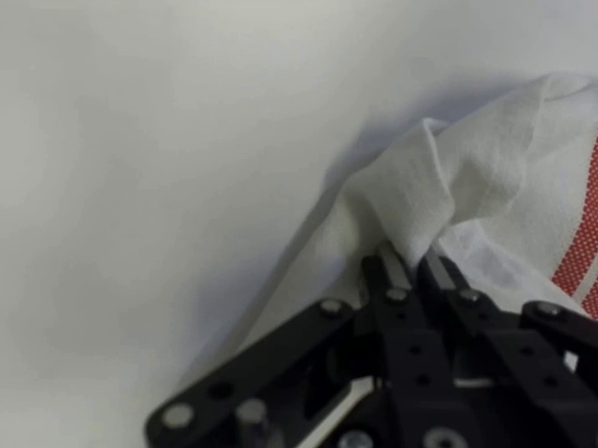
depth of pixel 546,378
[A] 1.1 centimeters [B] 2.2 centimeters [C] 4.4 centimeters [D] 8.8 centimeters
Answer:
[D]
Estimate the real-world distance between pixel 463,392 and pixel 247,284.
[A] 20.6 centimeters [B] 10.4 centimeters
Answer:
[B]
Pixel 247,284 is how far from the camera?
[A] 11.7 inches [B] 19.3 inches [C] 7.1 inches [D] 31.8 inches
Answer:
[C]
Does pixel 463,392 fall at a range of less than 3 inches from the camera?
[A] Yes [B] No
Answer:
[B]
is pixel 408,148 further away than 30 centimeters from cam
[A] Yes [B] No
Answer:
[B]
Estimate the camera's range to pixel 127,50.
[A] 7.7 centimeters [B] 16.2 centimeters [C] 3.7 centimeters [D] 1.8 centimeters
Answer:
[B]
